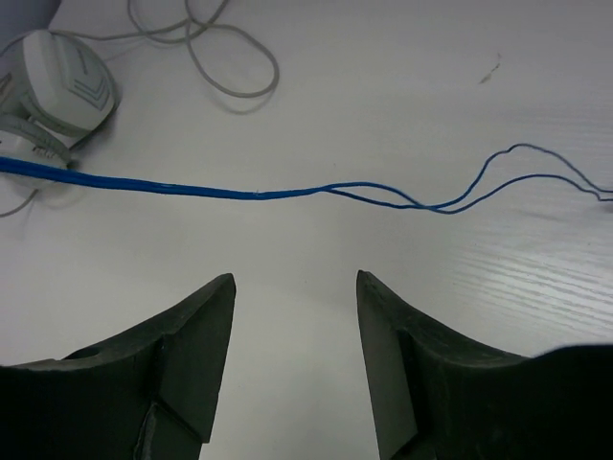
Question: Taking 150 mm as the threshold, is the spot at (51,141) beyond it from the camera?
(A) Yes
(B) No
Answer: (A) Yes

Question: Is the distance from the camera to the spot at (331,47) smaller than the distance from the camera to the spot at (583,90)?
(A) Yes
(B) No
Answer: (B) No

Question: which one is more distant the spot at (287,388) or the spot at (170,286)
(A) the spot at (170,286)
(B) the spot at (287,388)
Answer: (A) the spot at (170,286)

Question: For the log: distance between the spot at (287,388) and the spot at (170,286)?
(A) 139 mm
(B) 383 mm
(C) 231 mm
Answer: (A) 139 mm

